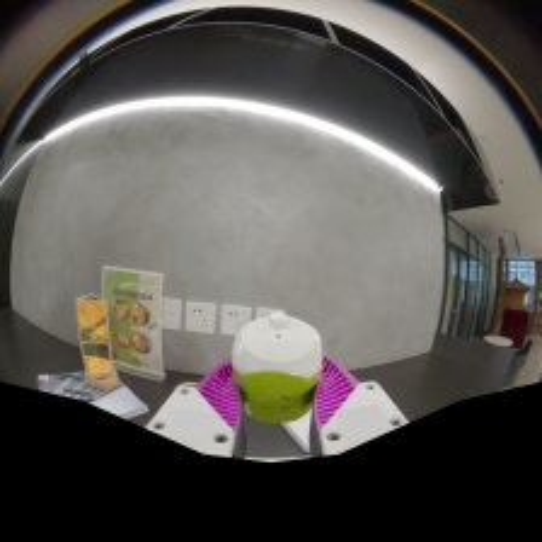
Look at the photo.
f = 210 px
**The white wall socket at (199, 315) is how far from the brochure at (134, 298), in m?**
0.194

